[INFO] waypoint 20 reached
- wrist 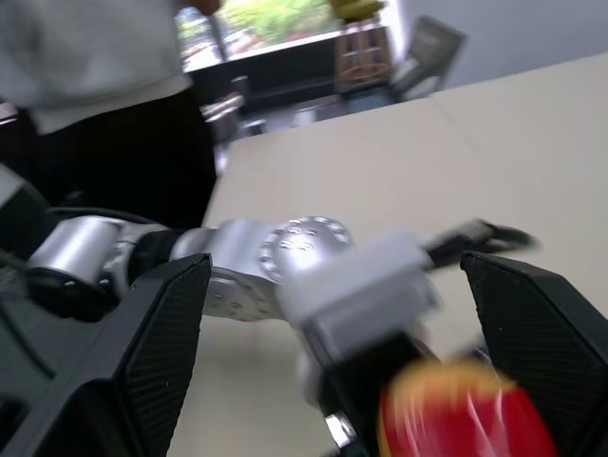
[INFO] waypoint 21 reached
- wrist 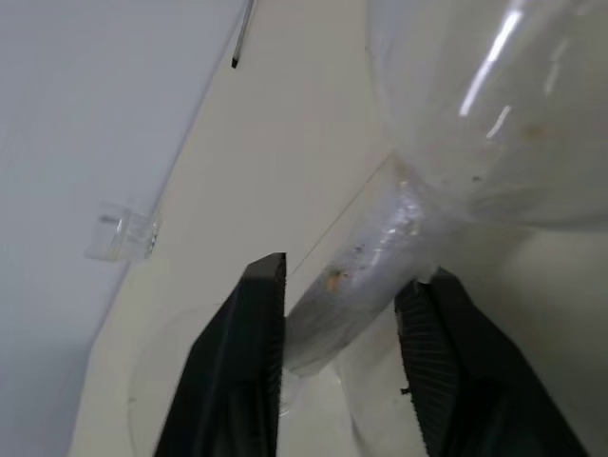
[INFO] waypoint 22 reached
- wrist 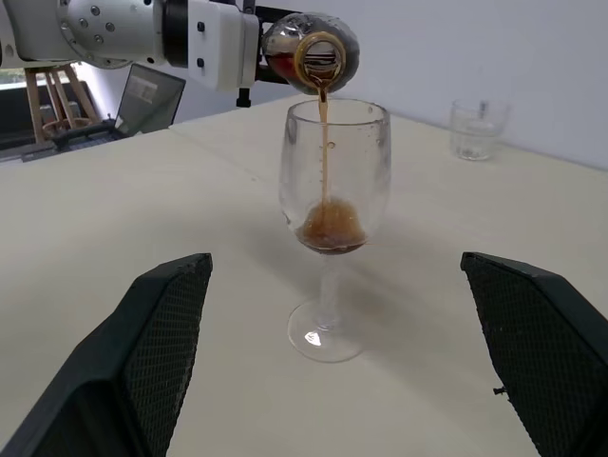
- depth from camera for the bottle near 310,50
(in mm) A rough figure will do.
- 221 mm.
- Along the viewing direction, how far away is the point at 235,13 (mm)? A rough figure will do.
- 206 mm.
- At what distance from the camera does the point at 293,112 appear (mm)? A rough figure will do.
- 224 mm.
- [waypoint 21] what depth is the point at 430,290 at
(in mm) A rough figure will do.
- 73 mm.
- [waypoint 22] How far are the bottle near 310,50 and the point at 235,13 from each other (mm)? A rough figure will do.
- 47 mm.
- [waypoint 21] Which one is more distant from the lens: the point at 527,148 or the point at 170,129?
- The point at 170,129.
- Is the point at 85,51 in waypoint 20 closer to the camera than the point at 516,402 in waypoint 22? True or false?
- False.
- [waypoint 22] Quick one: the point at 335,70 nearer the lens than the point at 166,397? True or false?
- False.
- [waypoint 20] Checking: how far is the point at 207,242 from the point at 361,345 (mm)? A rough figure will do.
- 148 mm.
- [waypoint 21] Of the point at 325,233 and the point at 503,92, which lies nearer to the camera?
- The point at 503,92.
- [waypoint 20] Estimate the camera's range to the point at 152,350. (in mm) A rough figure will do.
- 67 mm.
